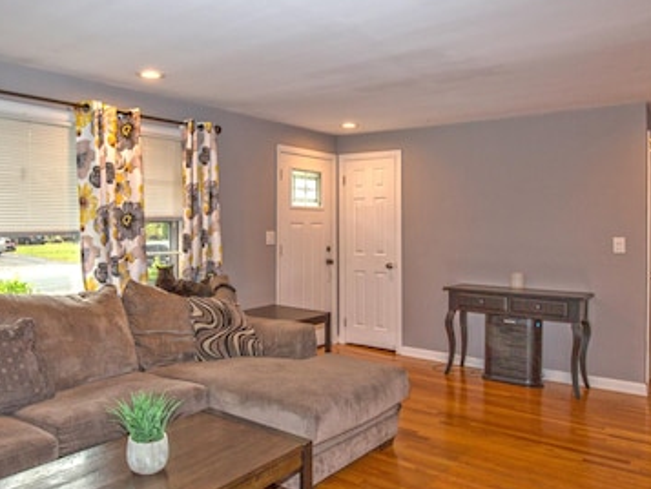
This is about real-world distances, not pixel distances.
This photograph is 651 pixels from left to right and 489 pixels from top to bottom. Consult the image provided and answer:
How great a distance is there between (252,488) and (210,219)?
107 inches

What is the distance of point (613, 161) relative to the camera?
496cm

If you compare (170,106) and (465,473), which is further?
(170,106)

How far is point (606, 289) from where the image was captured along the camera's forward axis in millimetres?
5034

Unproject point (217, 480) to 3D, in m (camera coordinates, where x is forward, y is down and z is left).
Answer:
(2.02, 0.83, 0.39)

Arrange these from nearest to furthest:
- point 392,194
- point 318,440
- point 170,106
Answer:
1. point 318,440
2. point 170,106
3. point 392,194

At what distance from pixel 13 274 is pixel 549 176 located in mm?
4381

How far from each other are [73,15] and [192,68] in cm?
102

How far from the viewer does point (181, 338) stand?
11.8 feet

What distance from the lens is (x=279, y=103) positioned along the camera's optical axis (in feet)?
14.8

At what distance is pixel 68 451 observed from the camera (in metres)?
2.50

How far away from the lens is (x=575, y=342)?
15.8ft

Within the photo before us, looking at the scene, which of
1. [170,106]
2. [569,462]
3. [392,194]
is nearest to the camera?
[569,462]

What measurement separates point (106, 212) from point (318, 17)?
202 cm

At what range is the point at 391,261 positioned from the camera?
604 cm

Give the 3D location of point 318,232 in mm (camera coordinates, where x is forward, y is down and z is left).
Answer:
(6056, -132, 103)

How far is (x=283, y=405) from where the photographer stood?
115 inches

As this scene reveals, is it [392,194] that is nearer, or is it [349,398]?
[349,398]

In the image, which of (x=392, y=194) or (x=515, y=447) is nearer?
(x=515, y=447)

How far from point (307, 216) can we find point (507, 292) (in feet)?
6.63

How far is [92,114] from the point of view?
362cm

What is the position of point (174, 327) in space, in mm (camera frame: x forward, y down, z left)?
(3605, 534, 988)

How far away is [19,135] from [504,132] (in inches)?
162
